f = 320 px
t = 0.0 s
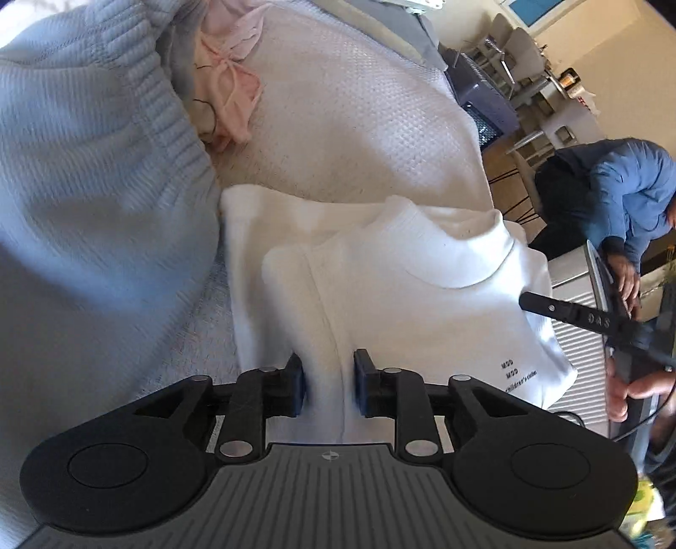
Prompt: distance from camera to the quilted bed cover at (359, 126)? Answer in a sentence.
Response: Along the camera's viewing axis, the quilted bed cover at (359, 126) is 24.0 cm out.

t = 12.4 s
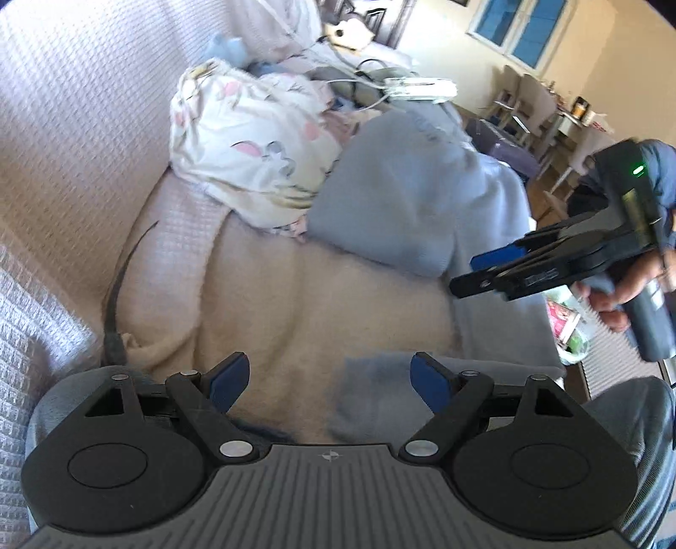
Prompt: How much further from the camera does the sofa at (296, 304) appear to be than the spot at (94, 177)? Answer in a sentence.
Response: Along the optical axis, the sofa at (296, 304) is offset behind the spot at (94, 177) by 11.6 cm.

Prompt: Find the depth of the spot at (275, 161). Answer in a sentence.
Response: The distance between the lens and the spot at (275, 161) is 33.4 cm.

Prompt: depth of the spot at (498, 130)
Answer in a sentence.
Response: The estimated depth of the spot at (498, 130) from the camera is 94.6 cm.

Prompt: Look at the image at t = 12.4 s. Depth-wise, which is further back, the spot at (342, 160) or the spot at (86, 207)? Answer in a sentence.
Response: Of the spot at (342, 160) and the spot at (86, 207), the more remote from the camera is the spot at (342, 160).

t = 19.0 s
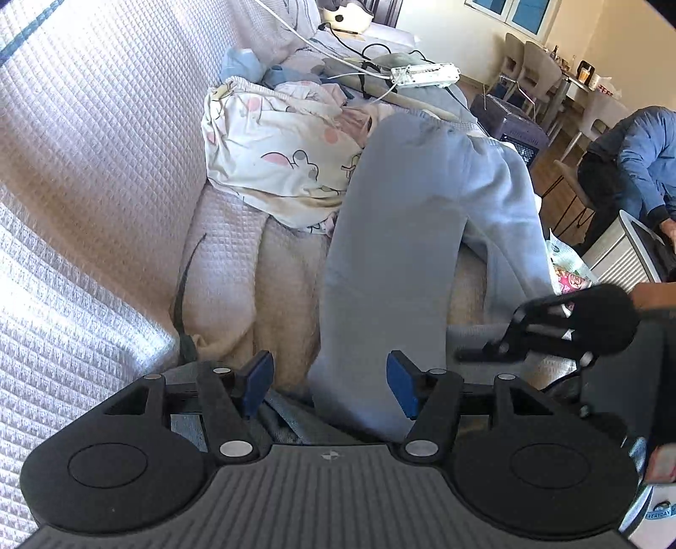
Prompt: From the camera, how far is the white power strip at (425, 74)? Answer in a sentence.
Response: Judging by eye, the white power strip at (425, 74) is 59.3 cm from the camera.

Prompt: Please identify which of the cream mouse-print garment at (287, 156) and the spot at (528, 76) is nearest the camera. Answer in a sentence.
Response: Of the spot at (528, 76) and the cream mouse-print garment at (287, 156), the one nearer the lens is the cream mouse-print garment at (287, 156).

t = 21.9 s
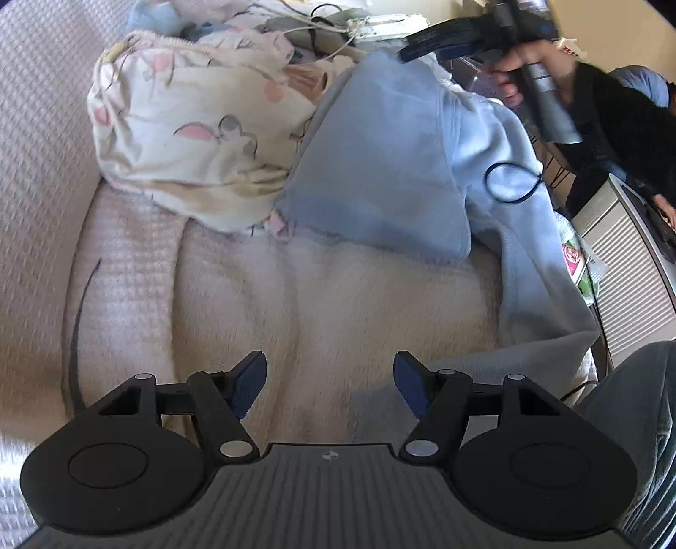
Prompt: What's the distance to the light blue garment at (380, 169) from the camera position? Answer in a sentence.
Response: In this image, the depth of the light blue garment at (380, 169) is roughly 26.3 cm.

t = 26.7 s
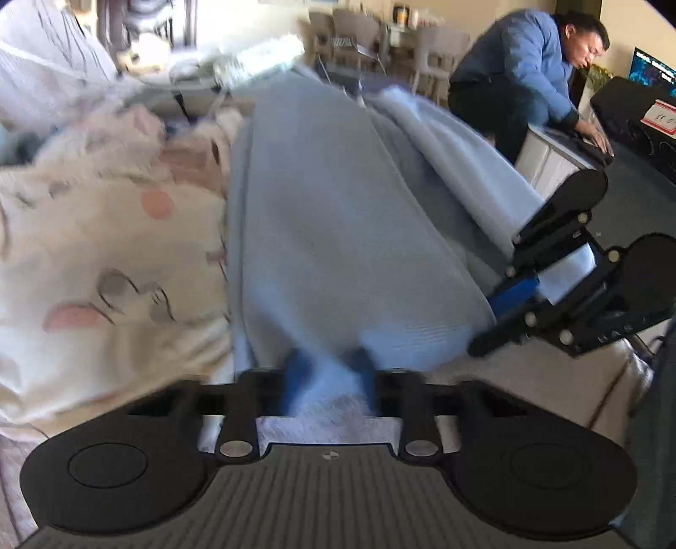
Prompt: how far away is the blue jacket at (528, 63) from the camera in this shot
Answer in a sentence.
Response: Looking through the camera, the blue jacket at (528, 63) is about 66.0 cm away.

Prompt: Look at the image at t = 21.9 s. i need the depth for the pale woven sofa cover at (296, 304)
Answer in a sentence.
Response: The pale woven sofa cover at (296, 304) has a depth from the camera of 24.2 cm.

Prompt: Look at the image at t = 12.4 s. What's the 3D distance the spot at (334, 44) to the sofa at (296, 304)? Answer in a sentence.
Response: distance from the spot at (334, 44) to the sofa at (296, 304) is roughly 157.8 cm

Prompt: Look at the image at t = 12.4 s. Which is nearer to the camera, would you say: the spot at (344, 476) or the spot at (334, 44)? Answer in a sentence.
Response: Between the spot at (344, 476) and the spot at (334, 44), the lens is nearest to the spot at (344, 476).

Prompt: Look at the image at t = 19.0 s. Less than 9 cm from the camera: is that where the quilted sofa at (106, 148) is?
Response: No

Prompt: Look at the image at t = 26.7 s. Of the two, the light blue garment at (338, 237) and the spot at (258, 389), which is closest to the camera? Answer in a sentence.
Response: Looking at the light blue garment at (338, 237) and the spot at (258, 389), the camera sits closer to the spot at (258, 389).

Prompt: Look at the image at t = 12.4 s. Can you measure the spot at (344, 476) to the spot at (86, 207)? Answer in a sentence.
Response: The distance of the spot at (344, 476) from the spot at (86, 207) is about 23.7 cm.

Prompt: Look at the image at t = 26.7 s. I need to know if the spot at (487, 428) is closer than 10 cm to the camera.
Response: Yes

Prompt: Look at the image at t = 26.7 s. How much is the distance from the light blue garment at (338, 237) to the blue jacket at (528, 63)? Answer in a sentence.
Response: Measured in 3D, the distance from the light blue garment at (338, 237) to the blue jacket at (528, 63) is 103.8 cm.

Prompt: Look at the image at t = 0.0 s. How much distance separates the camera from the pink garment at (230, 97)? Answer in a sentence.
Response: The range from the camera to the pink garment at (230, 97) is 17.3 cm.

